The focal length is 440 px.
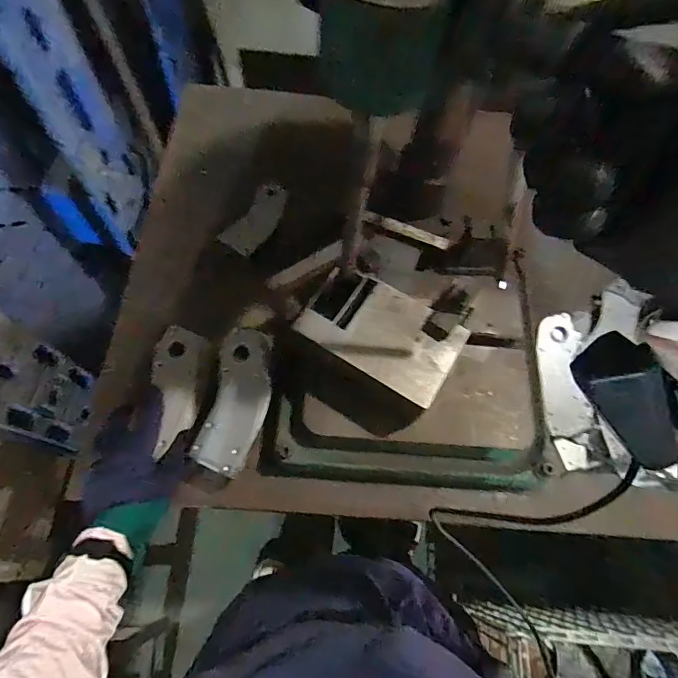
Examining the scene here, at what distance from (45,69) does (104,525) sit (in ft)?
2.115

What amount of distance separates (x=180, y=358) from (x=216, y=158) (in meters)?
0.410

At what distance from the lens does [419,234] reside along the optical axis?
620 mm

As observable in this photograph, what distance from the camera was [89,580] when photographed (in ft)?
1.303

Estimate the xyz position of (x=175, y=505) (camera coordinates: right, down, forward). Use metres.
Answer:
(-0.448, 0.457, 1.203)

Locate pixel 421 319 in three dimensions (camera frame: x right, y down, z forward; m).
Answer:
(0.100, -0.024, 0.533)

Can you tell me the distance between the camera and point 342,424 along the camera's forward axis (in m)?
0.556

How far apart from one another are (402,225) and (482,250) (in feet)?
0.405

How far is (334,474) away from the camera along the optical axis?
57.7 centimetres

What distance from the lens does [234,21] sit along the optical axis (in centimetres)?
120.0

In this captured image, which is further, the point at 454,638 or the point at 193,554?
the point at 193,554

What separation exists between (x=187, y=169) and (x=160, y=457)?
520mm

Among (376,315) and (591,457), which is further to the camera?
(591,457)

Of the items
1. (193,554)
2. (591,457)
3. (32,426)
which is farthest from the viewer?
(193,554)

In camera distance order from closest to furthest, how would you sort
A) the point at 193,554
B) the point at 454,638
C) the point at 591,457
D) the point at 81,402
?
the point at 454,638 → the point at 591,457 → the point at 81,402 → the point at 193,554

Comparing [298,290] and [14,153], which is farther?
[14,153]

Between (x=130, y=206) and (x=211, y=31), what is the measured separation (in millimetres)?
591

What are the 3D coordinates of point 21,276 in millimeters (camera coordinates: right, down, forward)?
(-583, -115, 808)

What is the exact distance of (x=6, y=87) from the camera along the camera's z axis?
691mm

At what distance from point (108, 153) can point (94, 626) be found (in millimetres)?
771

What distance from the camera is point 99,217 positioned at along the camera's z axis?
0.855m

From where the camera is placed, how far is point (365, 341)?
1.725ft

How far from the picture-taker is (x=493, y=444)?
0.562m
